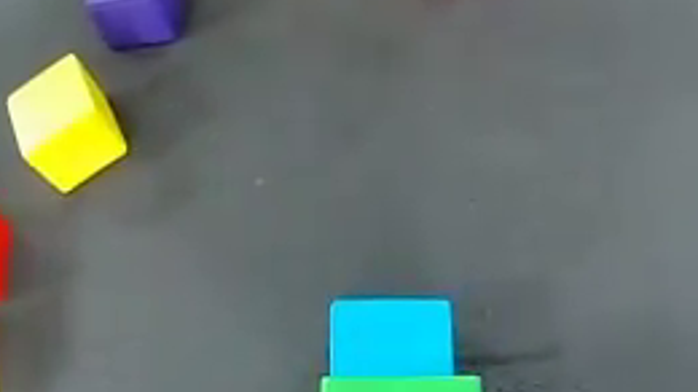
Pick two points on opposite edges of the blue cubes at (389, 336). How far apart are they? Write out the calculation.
True size ≈ 2.9 cm
Opposite edges: (331, 336), (452, 336)
Size in the image = 452 - 331 = 121 px
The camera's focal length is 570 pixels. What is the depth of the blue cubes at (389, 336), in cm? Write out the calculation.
Depth = focal length · true size / size in the image = 570 · 2.9 / 121 = 13.7 cm
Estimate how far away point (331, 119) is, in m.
0.191
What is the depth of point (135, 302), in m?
0.165
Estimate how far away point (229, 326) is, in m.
0.165
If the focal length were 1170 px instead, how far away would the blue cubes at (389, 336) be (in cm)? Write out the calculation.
Depth = focal length · true size / size in the image = 1170 · 2.9 / 121 = 28.0 cm
